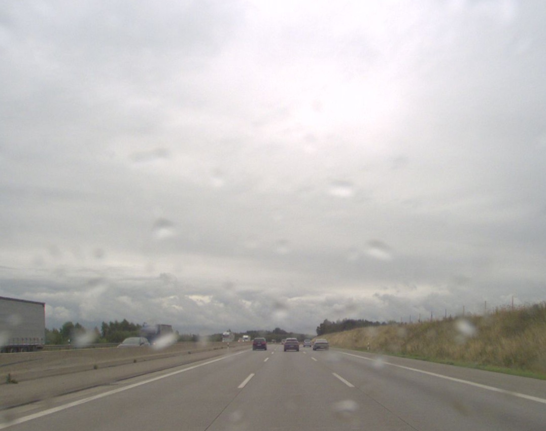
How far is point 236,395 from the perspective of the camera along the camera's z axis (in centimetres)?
1251

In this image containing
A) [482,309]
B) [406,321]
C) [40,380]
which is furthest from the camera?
[406,321]

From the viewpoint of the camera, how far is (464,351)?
33479 mm

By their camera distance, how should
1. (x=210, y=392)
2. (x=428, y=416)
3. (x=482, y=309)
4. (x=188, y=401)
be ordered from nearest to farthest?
(x=428, y=416), (x=188, y=401), (x=210, y=392), (x=482, y=309)

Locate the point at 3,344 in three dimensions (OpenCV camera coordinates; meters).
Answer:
(-17.54, 8.24, 31.36)

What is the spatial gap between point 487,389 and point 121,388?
10.9 m

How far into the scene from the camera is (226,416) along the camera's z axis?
9.14 m

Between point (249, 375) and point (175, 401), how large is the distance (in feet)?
26.2

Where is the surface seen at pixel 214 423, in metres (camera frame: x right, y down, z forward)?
(-1.06, 3.60, 8.21)

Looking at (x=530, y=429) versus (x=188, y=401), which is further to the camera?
(x=188, y=401)

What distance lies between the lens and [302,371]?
20.9 metres

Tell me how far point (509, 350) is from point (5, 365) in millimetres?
25456

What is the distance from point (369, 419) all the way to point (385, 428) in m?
0.94

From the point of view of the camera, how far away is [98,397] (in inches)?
492

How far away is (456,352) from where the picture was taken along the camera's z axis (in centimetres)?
3445

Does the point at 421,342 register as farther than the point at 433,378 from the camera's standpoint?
Yes

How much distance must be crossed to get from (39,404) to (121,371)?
32.4 ft

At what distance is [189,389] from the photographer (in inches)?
558

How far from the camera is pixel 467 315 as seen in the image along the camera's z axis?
44.5 meters

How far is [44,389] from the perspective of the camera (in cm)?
1395

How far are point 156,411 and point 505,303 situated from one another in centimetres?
3469

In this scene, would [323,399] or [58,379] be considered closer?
[323,399]

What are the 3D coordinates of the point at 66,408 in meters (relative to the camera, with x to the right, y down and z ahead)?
(-4.65, 4.22, 10.44)
